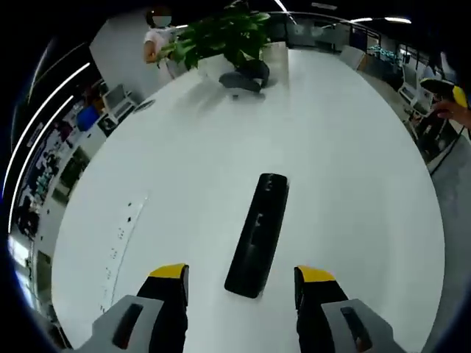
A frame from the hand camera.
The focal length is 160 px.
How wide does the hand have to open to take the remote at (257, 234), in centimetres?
4.3 cm
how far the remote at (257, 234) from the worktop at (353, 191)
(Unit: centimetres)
15.0 cm
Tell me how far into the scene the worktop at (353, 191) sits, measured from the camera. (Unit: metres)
0.182 m
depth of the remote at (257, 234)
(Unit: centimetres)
17.0 cm
